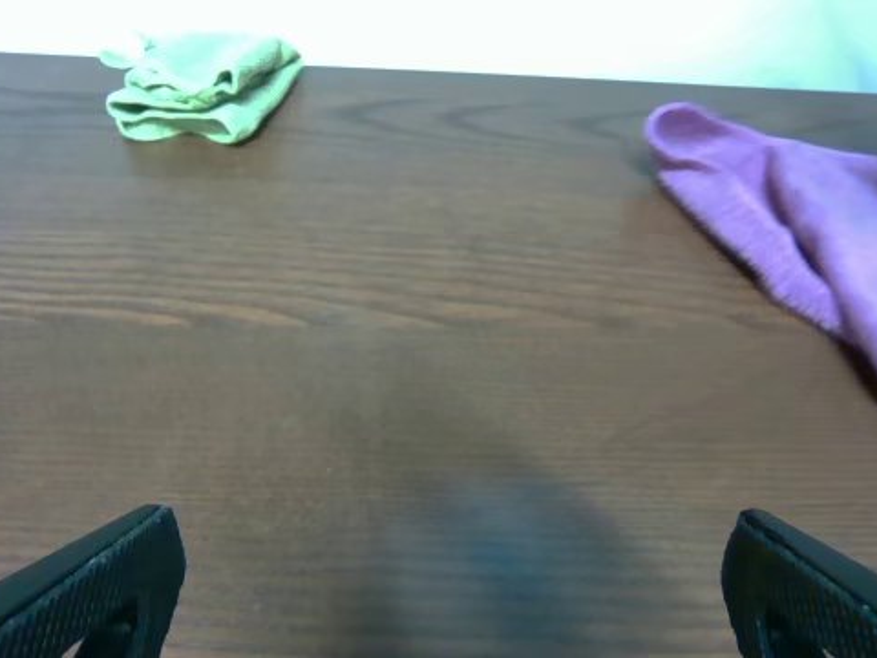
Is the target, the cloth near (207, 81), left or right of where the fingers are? left
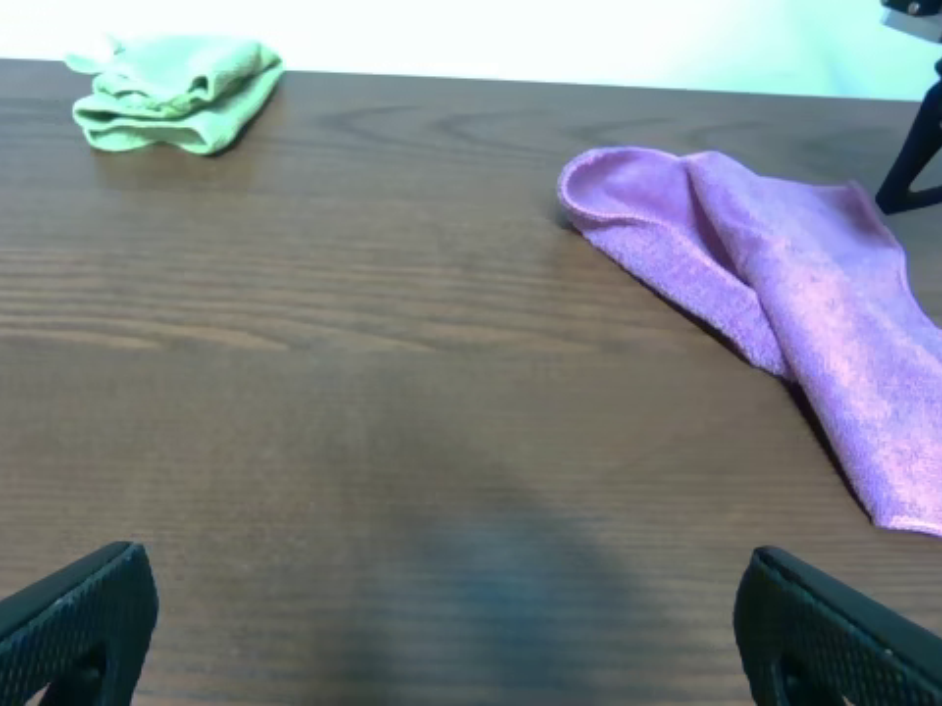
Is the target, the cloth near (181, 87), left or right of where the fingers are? left
